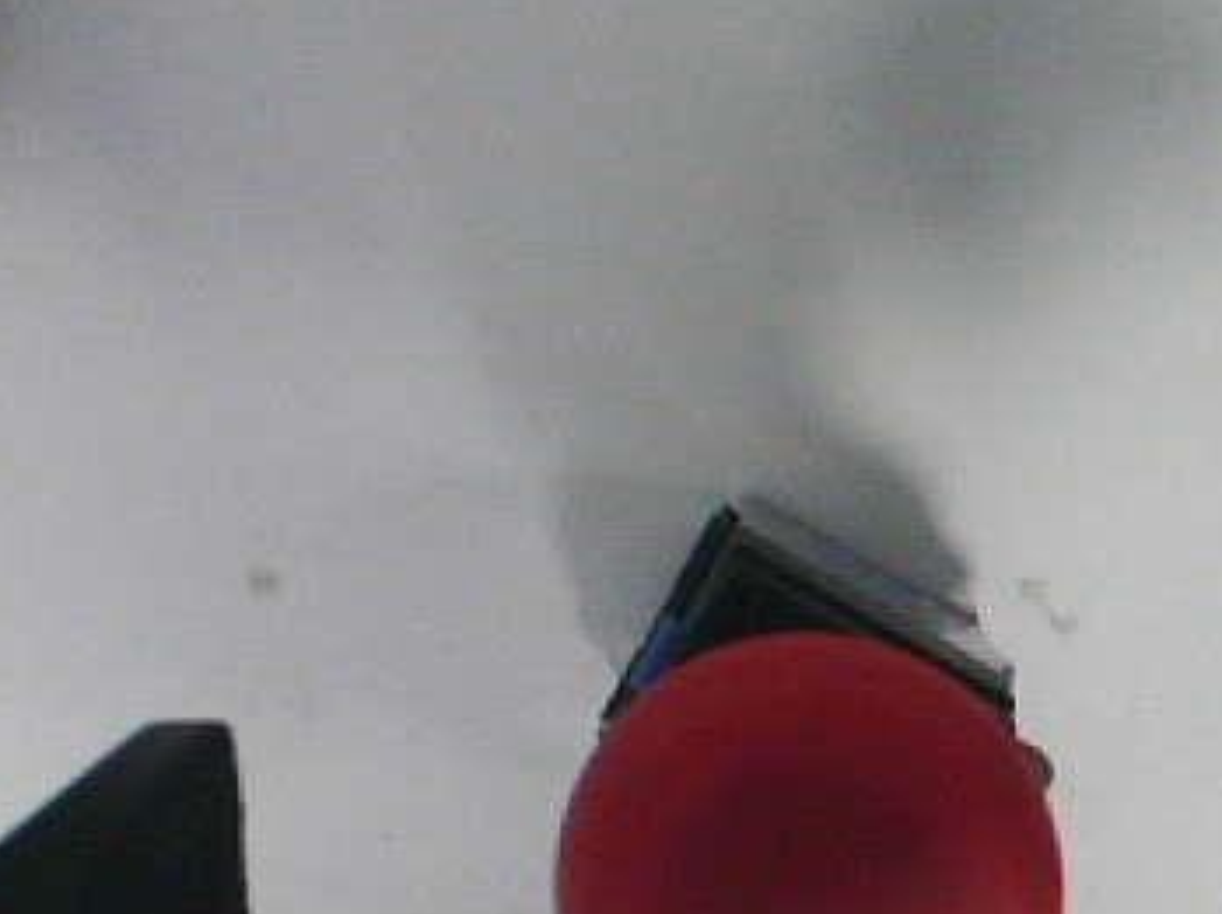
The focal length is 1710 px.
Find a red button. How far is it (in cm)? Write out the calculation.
Location: (810, 866)
Edges: (558, 889), (1059, 889)
Apparent size = 1059 − 558 = 501 px
Real size ≈ 3.9 cm
Distance from the camera = focal length × real size / apparent size = 1710 × 3.9 / 501 = 13.3 cm
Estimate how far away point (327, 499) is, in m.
0.21
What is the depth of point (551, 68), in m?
0.20
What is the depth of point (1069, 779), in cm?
20.5
